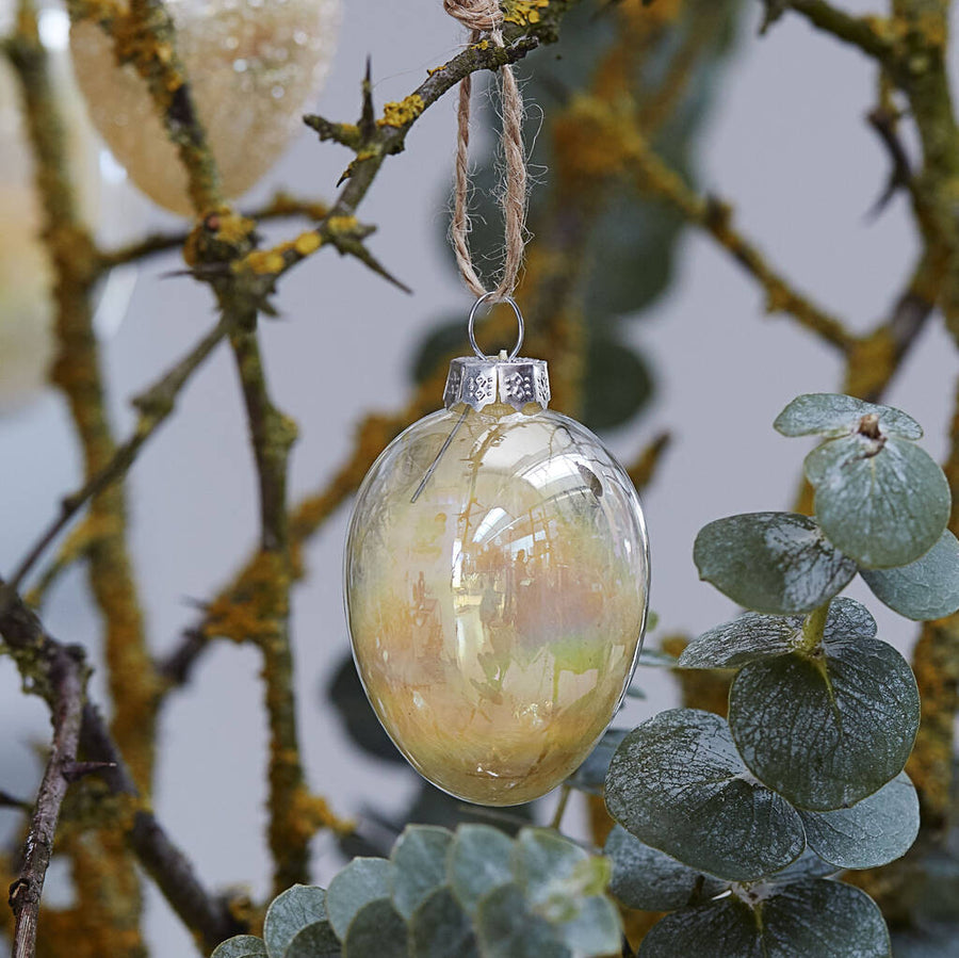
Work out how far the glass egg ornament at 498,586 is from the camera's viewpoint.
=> 10.5 inches
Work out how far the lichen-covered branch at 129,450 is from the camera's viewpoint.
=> 11.0 inches
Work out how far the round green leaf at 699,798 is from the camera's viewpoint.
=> 10.8 inches
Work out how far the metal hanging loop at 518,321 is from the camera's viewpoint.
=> 12.2 inches
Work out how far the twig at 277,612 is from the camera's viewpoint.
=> 14.5 inches
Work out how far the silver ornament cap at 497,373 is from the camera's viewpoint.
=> 11.2 inches
